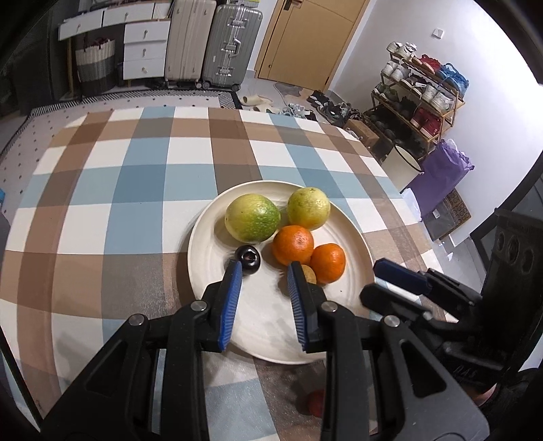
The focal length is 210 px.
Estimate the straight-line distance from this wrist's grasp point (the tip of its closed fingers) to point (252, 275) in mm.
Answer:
100

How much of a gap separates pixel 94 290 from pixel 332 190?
15.43 inches

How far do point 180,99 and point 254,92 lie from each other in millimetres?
848

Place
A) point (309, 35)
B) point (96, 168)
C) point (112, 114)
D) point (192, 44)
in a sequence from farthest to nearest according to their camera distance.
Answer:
1. point (309, 35)
2. point (192, 44)
3. point (112, 114)
4. point (96, 168)

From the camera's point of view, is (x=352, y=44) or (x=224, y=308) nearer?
(x=224, y=308)

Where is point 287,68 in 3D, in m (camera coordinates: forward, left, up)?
(2.347, -0.294, 1.956)

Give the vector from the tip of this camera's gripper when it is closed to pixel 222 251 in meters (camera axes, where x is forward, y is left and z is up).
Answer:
(0.097, 0.048, -0.009)

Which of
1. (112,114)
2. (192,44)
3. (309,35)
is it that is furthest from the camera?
(309,35)

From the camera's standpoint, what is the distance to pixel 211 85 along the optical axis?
1659 millimetres

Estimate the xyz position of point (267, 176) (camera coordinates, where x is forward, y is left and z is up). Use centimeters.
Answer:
(33.8, -0.3, 5.8)

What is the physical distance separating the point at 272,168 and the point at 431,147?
1643mm

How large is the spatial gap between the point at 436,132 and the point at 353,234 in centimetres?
163.3

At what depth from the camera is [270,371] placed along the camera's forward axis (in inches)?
6.48

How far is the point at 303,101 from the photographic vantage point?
2.17 meters

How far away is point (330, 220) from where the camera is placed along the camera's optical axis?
0.29 m

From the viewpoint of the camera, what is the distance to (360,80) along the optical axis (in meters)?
2.19

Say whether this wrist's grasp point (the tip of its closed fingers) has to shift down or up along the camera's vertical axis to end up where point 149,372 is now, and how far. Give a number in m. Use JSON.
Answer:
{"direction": "down", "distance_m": 0.019}

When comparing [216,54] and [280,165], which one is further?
[216,54]

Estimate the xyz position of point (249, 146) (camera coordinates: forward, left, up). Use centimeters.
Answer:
(37.5, 3.1, 12.2)

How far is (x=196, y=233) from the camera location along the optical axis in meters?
0.21

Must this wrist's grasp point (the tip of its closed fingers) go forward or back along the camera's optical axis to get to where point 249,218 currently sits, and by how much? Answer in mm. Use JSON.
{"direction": "forward", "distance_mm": 82}

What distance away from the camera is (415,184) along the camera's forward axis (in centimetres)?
130.5

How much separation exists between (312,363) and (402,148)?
1720 mm

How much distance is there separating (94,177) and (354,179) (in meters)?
0.49

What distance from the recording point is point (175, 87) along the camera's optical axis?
5.043ft

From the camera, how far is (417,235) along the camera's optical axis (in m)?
0.38
